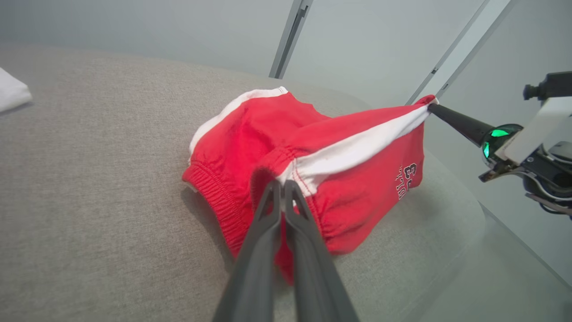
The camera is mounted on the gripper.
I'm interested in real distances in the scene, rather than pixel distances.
**Question:** Please determine how far apart point (x=322, y=35) and point (x=365, y=54) are.
**Answer:** approx 255 mm

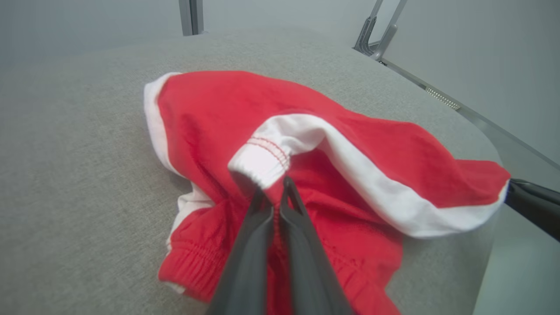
**Question:** Please determine how far apart point (x=349, y=19) and point (x=373, y=40) are.
**Answer:** approx 220 mm

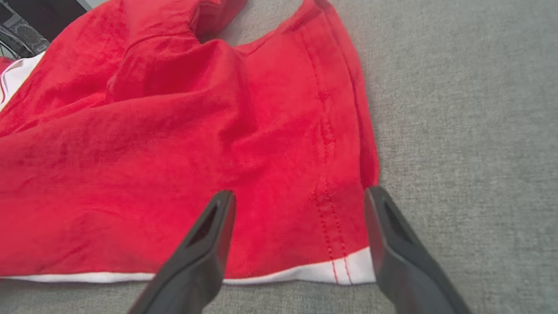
**Question:** Please determine how far apart point (x=149, y=139) and point (x=549, y=170) are.
**Answer:** approx 163 mm

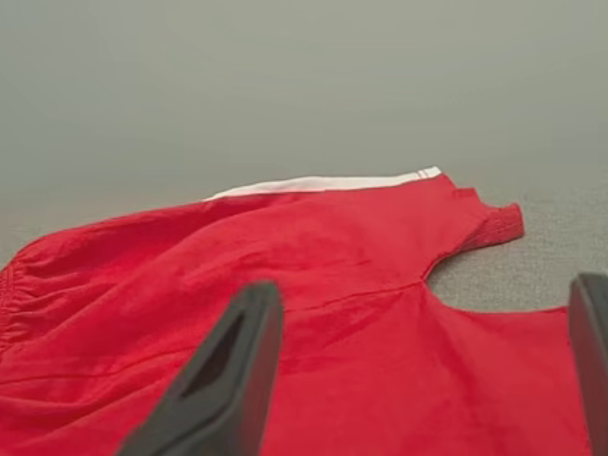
**Question:** Please determine how far apart point (x=305, y=48) and point (x=3, y=297) are.
**Answer:** approx 532 mm

